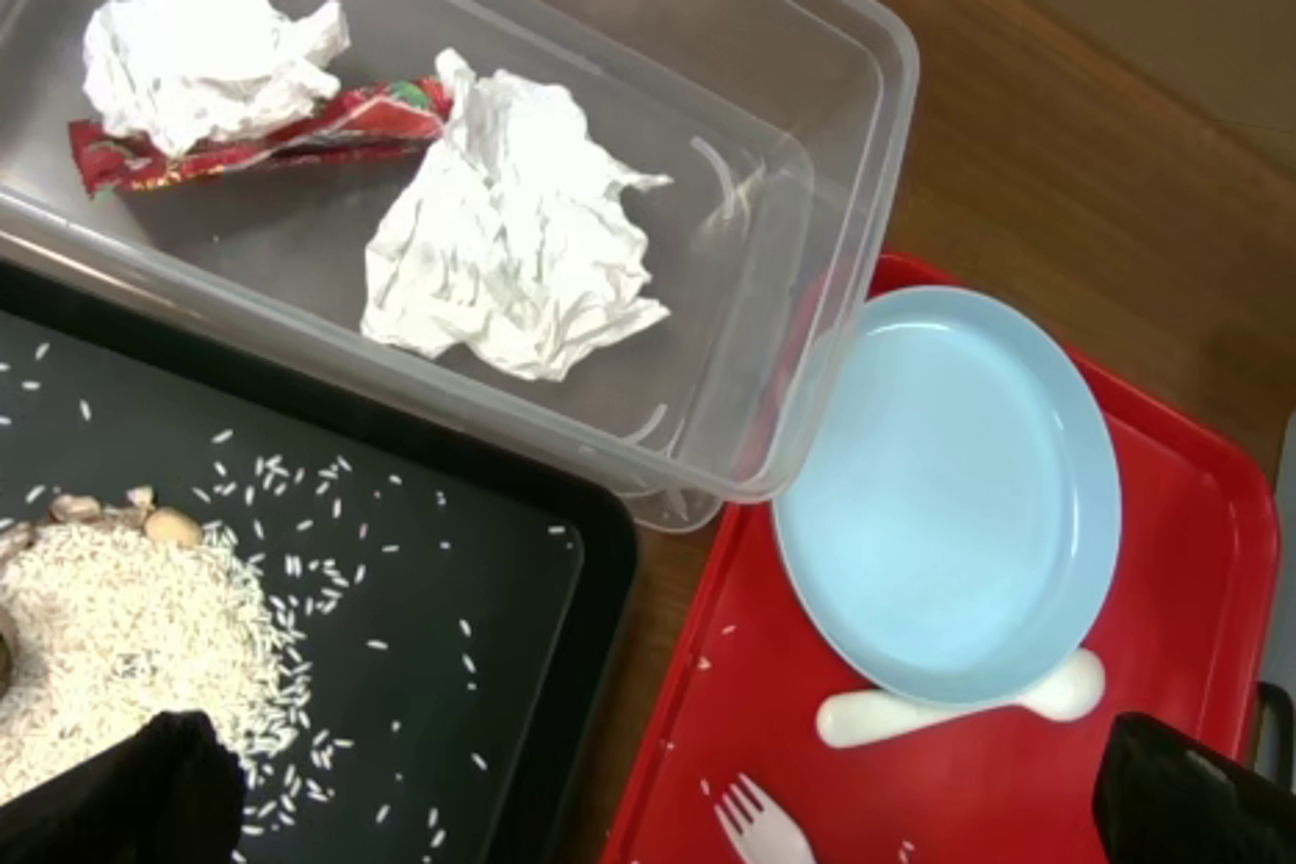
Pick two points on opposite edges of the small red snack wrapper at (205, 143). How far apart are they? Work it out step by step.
Actual size ≈ 12.4 cm
Edge pixels: (75, 159), (446, 114)
Size in pixels = √((446 - 75)² + (159 - 114)²) = 374 px
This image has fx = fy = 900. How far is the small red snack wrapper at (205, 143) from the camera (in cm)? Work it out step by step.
Distance = focal length · actual size / size in pixels = 900 · 12.4 / 374 = 29.8 cm
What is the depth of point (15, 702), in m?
0.281
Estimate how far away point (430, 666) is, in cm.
33.1
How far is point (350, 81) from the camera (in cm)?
34.9
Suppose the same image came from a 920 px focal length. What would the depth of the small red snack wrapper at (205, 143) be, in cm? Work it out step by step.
Distance = focal length · actual size / size in pixels = 920 · 12.4 / 374 = 30.5 cm
